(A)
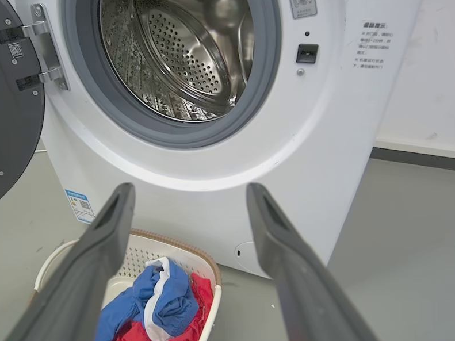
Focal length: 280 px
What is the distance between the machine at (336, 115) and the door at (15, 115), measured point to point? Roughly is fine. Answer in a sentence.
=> The distance of the machine at (336, 115) from the door at (15, 115) is about 0.48 metres.
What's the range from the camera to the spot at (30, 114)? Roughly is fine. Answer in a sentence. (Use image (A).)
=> In camera coordinates, the spot at (30, 114) has a depth of 0.44 metres.
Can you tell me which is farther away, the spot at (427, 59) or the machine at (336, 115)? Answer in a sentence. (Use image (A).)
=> Checking the spot at (427, 59) against the machine at (336, 115), the farther from the camera turns out to be the spot at (427, 59).
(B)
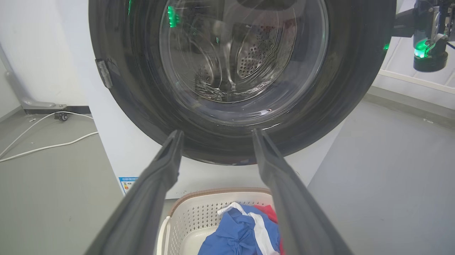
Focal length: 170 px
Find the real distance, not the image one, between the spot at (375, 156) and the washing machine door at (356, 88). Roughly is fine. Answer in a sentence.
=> The 3D distance between the spot at (375, 156) and the washing machine door at (356, 88) comes to 0.74 metres.
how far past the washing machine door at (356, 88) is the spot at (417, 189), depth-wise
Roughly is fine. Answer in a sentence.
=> The front-to-back separation from the washing machine door at (356, 88) back to the spot at (417, 189) is 0.34 metres.
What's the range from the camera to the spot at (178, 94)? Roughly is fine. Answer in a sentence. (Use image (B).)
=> The distance from the camera to the spot at (178, 94) comes out to 0.37 metres.
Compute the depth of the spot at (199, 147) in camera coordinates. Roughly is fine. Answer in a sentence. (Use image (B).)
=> Looking through the camera, the spot at (199, 147) is about 0.39 metres away.
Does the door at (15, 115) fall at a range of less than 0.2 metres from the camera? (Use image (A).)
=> No
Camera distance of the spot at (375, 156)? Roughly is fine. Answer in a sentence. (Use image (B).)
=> The camera is separated from the spot at (375, 156) by 0.84 metres.
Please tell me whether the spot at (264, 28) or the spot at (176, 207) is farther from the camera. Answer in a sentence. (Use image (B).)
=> Of the spot at (264, 28) and the spot at (176, 207), the camera is farther from the spot at (176, 207).
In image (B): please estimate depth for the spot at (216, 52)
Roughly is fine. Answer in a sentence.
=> Along the camera's viewing axis, the spot at (216, 52) is 0.36 metres out.
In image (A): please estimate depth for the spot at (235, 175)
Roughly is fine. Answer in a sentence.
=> The distance from the camera to the spot at (235, 175) is 0.49 metres.
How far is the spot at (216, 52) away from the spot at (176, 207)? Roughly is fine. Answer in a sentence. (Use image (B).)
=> A straight line from the spot at (216, 52) to the spot at (176, 207) would be 0.36 metres long.
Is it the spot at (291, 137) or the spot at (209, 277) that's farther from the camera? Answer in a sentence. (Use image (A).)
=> Seen from the camera, of the spot at (291, 137) and the spot at (209, 277) the further one is the spot at (209, 277).
